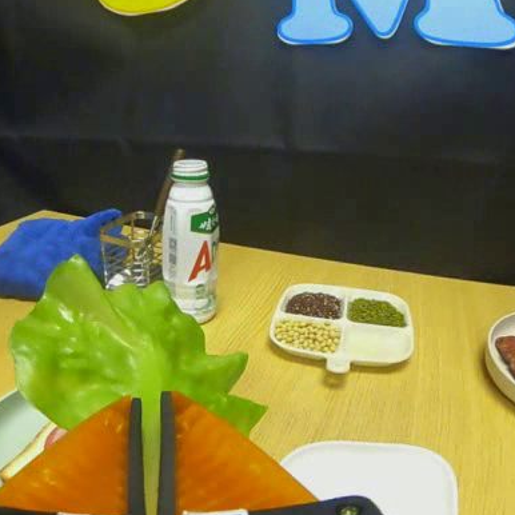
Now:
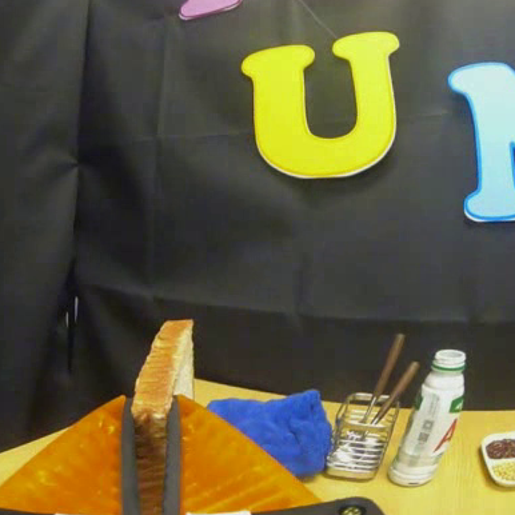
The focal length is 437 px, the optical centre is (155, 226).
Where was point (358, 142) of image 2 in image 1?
out of view
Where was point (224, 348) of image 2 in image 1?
[70, 180]
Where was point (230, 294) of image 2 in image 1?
[76, 127]
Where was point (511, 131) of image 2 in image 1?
out of view
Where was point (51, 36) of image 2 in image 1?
out of view
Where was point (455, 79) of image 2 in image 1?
out of view
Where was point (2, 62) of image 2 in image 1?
out of view
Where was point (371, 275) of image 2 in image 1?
[190, 104]
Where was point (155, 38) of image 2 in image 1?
out of view
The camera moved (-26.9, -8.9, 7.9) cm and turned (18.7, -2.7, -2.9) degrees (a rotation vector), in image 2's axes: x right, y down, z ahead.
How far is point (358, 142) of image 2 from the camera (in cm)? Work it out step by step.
In image 1: out of view, so can't triangulate
Depth by eye ≈ 71.5 cm
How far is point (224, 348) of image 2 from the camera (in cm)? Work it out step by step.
In image 1: (70, 180)
Lens distortion: too large to triangulate
Depth by eye ≈ 85.4 cm
